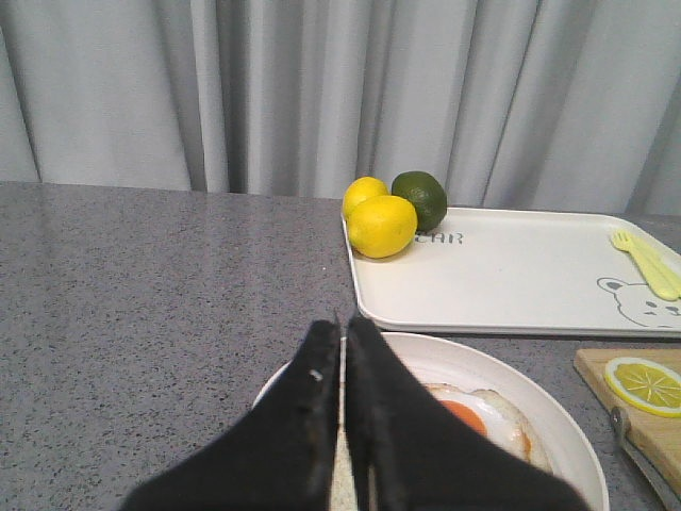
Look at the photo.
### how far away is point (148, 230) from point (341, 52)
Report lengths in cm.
31.4 cm.

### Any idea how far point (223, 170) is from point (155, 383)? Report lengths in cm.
40.4 cm.

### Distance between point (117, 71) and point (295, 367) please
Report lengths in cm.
64.2 cm.

